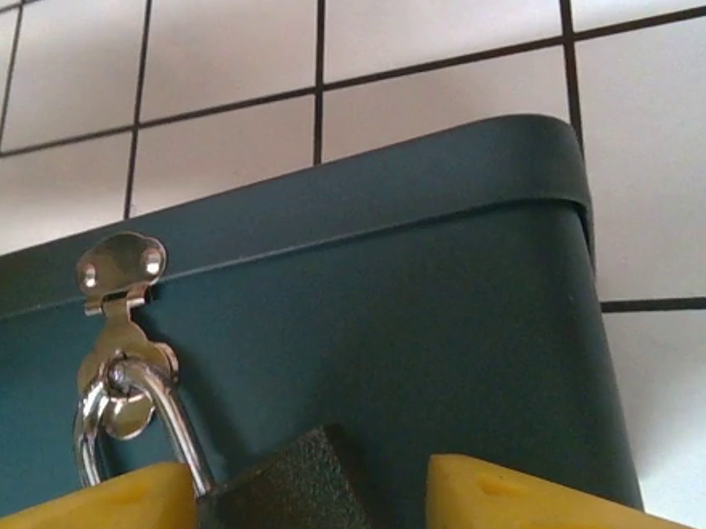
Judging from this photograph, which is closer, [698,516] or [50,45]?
[698,516]

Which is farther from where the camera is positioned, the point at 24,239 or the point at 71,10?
the point at 71,10

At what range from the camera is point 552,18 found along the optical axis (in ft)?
0.797

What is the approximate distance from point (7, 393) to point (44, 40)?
287mm

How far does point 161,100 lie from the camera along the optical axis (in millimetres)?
304

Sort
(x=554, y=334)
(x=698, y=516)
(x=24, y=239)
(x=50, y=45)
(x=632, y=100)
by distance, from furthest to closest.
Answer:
(x=50, y=45)
(x=24, y=239)
(x=632, y=100)
(x=698, y=516)
(x=554, y=334)

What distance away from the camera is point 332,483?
0.318 ft

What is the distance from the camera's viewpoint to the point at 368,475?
0.336 feet

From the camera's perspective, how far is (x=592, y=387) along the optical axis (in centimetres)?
9.7

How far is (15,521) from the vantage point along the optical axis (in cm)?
7.0

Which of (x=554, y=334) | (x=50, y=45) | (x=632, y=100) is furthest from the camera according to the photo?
(x=50, y=45)

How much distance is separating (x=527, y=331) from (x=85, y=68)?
12.20 inches

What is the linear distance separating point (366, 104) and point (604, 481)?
0.197 metres

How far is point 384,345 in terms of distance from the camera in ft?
0.345

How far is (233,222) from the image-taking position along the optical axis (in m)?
0.117

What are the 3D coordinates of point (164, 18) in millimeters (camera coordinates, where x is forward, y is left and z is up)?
(316, 97, 127)

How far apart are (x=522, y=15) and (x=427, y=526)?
0.684 feet

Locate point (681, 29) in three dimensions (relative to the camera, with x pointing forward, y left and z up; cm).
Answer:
(22.6, -11.2, 8.1)

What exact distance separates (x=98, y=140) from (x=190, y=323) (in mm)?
233

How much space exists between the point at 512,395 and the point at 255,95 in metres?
0.221

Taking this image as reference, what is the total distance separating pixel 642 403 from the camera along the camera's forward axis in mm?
204

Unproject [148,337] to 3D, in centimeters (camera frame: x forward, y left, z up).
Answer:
(11.9, 3.9, -1.4)

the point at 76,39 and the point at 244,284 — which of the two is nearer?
the point at 244,284
